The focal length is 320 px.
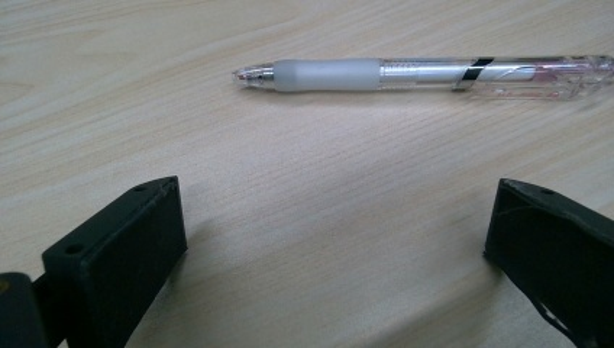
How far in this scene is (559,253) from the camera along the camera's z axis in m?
0.065

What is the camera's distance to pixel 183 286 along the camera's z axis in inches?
3.70

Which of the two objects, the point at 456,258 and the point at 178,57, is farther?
the point at 178,57

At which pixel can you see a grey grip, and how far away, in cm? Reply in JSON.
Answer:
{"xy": [330, 76], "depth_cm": 11.8}

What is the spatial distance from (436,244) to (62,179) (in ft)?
0.425

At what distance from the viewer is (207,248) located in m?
0.099

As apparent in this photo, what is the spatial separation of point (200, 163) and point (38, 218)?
0.056 metres

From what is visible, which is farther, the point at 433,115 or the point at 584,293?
the point at 433,115

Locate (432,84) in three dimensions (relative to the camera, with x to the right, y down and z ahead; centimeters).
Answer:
(4.8, -3.4, 12.0)

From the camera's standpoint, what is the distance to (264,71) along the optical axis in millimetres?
120

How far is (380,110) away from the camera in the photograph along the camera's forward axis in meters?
0.121

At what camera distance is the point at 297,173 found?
0.110 metres

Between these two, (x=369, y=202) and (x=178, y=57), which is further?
(x=178, y=57)

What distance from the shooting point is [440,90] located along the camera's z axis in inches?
4.93

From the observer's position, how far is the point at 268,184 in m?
0.108

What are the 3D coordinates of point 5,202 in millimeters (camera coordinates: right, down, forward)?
(-104, 10, 107)

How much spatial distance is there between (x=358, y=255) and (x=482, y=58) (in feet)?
0.286

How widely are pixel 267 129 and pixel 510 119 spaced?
3.64 inches
